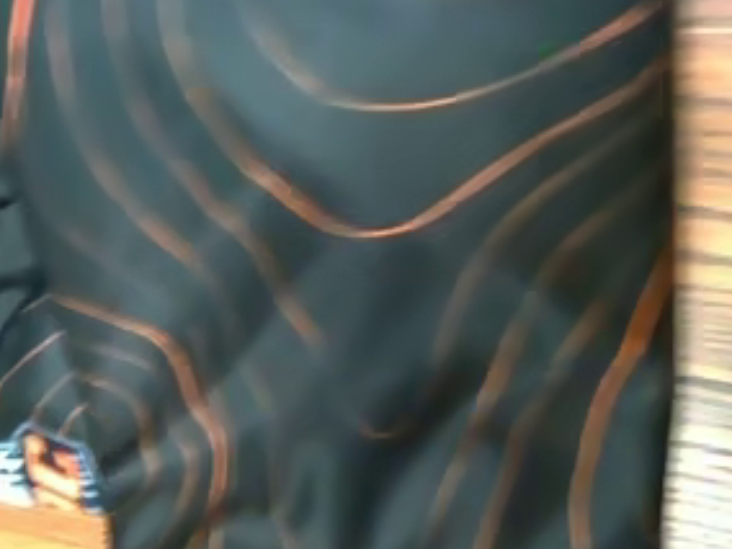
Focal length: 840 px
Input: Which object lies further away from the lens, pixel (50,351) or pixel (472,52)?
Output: Pixel (50,351).
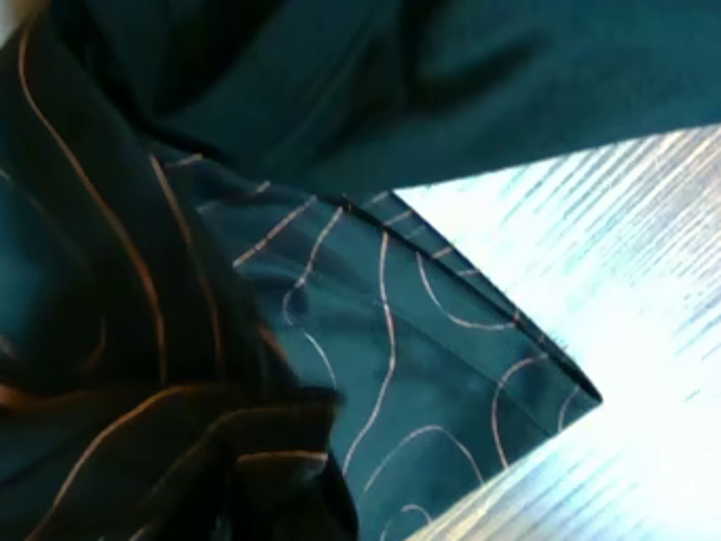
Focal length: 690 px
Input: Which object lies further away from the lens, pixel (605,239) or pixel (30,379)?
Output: Pixel (605,239).
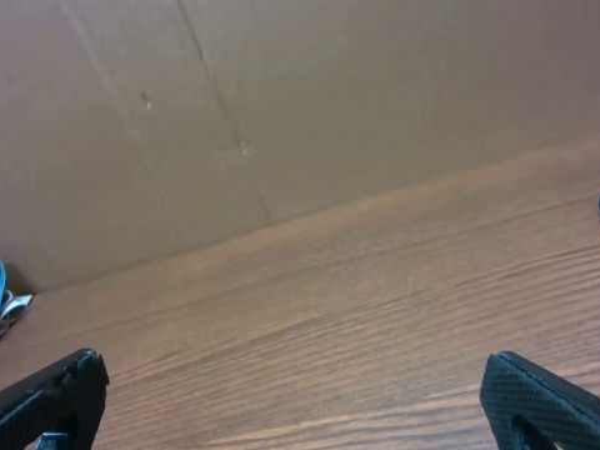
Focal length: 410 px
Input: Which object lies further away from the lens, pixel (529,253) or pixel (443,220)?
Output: Pixel (443,220).
